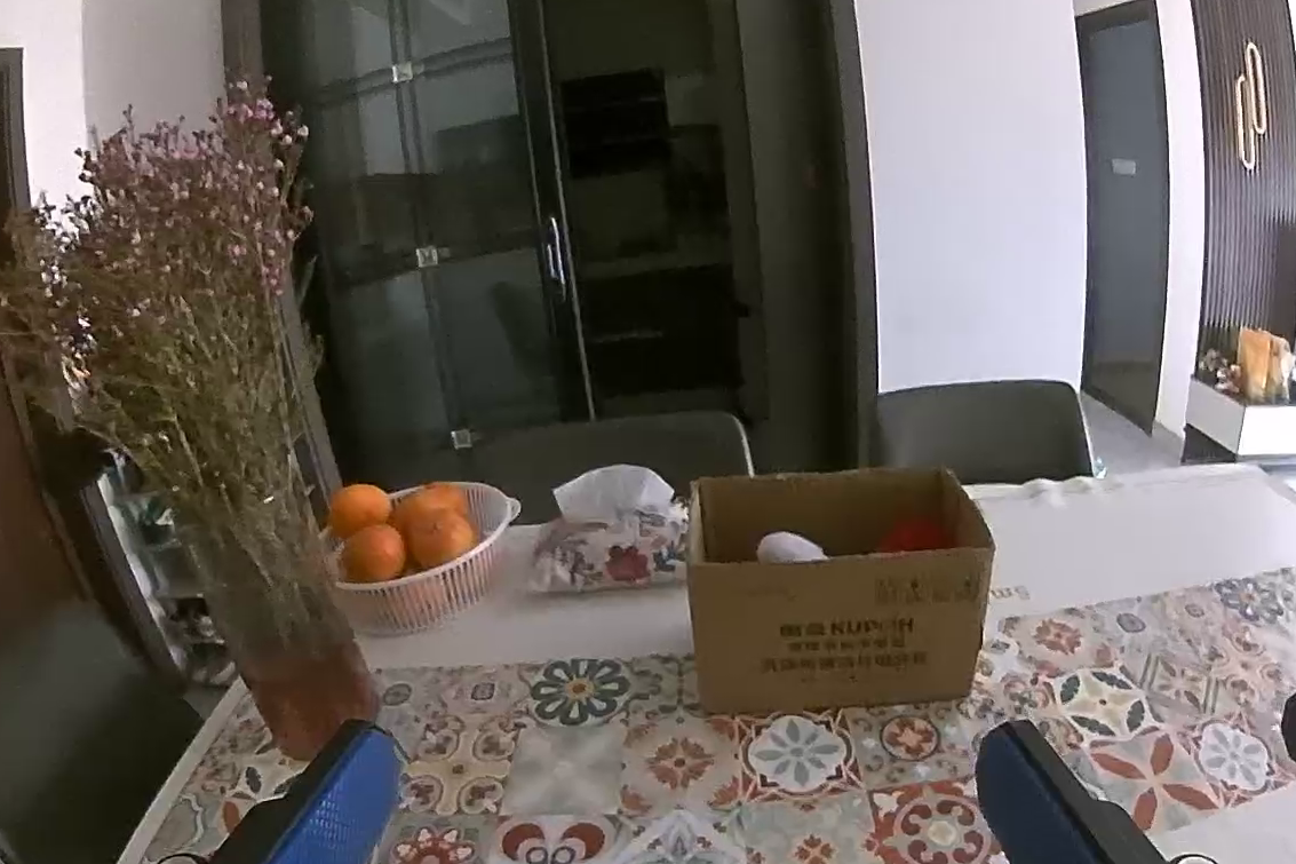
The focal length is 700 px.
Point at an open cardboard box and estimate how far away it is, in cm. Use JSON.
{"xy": [839, 619], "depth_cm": 52.2}
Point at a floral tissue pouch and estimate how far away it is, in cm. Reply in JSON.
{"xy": [610, 539], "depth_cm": 76.1}
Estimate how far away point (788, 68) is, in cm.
152.1
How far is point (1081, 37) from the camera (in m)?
2.71
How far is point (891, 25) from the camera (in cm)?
127.3
